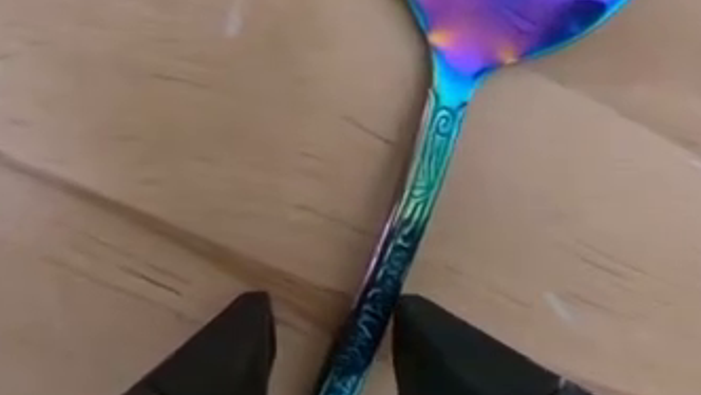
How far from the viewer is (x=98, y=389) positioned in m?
0.095

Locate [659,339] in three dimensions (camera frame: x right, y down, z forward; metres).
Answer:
(0.049, 0.022, 0.115)

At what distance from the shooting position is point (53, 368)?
93 mm

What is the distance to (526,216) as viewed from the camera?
0.104 m

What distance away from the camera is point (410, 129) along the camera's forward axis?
3.84 inches

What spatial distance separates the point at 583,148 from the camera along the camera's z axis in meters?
0.104

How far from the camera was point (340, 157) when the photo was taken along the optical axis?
97mm

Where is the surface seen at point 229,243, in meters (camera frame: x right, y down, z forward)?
(-0.017, 0.007, 0.097)

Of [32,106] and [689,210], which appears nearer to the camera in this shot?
[32,106]

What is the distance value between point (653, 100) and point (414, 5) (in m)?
0.039

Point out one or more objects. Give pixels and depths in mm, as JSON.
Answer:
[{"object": "teal handle", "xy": [393, 260], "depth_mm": 100}]

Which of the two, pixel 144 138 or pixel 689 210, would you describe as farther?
pixel 689 210

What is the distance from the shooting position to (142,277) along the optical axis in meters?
0.095

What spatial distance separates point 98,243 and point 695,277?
92mm

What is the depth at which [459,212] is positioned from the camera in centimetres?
10.1

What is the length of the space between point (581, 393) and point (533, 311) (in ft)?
0.107
